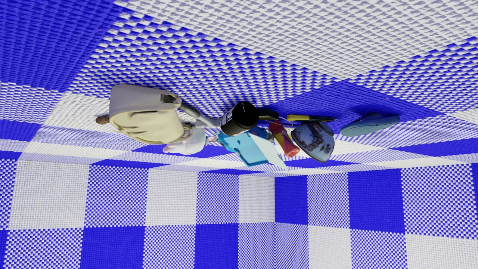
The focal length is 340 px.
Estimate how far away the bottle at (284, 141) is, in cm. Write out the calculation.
Opposite edges: (271, 122), (295, 155)
Physical span ≈ 13.8 cm
Span in the image = √((295 - 271)² + (155 - 122)²) = 41 px
Depth = focal length × physical span / span in the image = 340 × 13.8 / 41 = 114.4 cm
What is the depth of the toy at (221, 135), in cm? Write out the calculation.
Opposite edges: (206, 145), (272, 135)
Physical span ≈ 24.1 cm
Span in the image = √((272 - 206)² + (145 - 135)²) = 67 px
Depth = focal length × physical span / span in the image = 340 × 24.1 / 67 = 122.3 cm
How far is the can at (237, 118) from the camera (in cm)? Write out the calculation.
Opposite edges: (223, 132), (255, 107)
Physical span ≈ 12.1 cm
Span in the image = √((255 - 223)² + (132 - 107)²) = 41 px
Depth = focal length × physical span / span in the image = 340 × 12.1 / 41 = 100.3 cm
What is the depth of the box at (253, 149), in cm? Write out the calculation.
Opposite edges: (218, 134), (287, 169)
Physical span ≈ 26.8 cm
Span in the image = √((287 - 218)² + (169 - 134)²) = 77 px
Depth = focal length × physical span / span in the image = 340 × 26.8 / 77 = 118.3 cm
